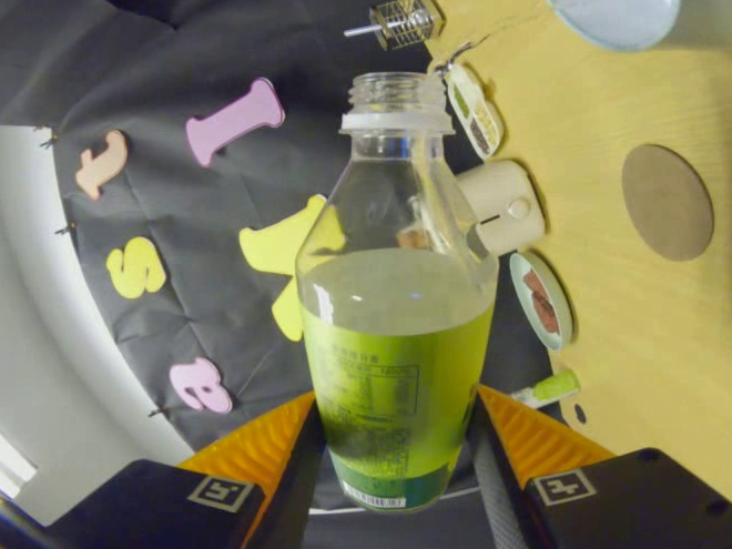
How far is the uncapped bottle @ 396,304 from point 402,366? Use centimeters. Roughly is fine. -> ~2 cm
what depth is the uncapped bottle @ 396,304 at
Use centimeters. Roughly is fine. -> Somewhere near 9 cm.
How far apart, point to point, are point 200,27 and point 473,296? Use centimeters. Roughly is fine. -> Approximately 114 cm.
